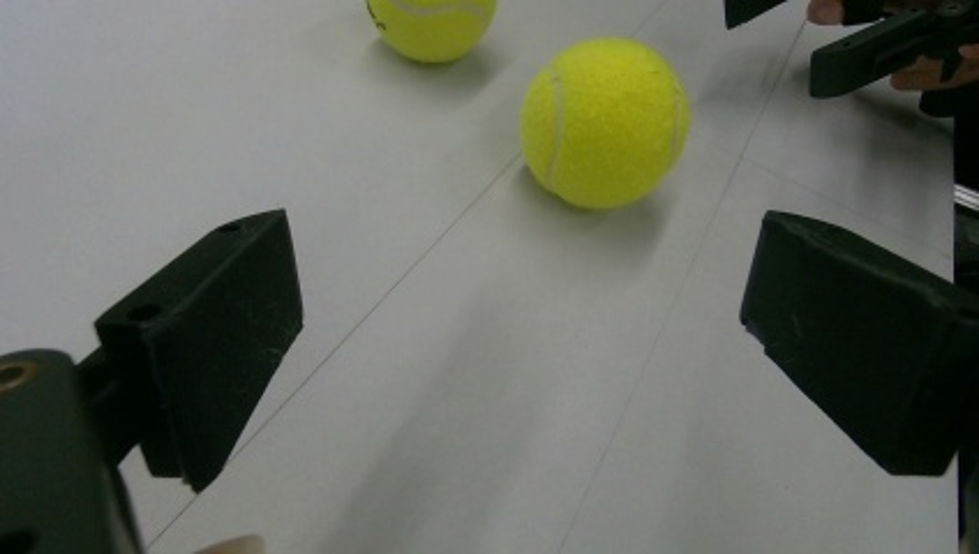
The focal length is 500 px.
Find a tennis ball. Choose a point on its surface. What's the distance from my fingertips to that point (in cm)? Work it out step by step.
Where the fingertips would meet: at (511, 255), depth ≈ 10.8 cm
Tennis ball: at (606, 109), depth ≈ 17.4 cm
Forward = object depth - fingertip depth = 17.4 - 10.8 = 6.6 cm
Right of the fingertips ≈ 3.6 cm
Down from the fingertips ≈ -5.4 cm
Distance = √(forward² + right² + down²) = √(6.6² + 3.6² + (-5.4)²) = 9.3 cm
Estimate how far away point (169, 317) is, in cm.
6.1
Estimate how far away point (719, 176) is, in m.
0.253
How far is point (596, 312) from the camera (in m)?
0.192
